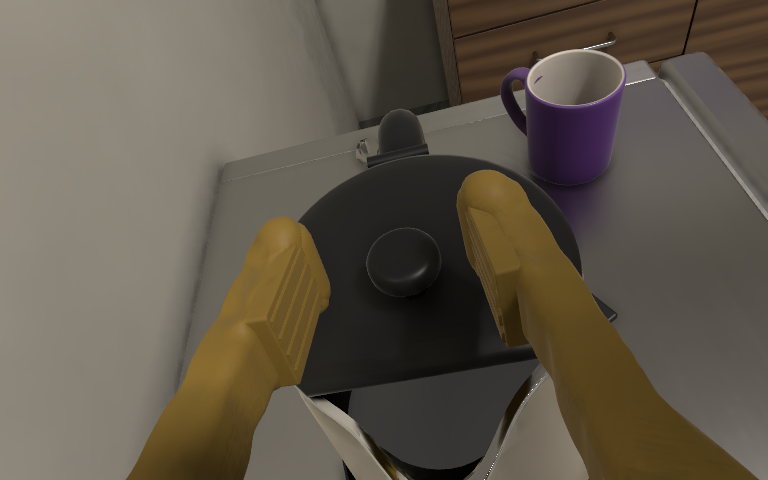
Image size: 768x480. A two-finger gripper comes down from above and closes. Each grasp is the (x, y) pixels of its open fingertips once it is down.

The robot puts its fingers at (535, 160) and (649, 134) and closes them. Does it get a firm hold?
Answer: No

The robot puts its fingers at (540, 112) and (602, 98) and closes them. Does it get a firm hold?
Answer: No

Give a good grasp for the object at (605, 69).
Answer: [[519, 107], [629, 104]]

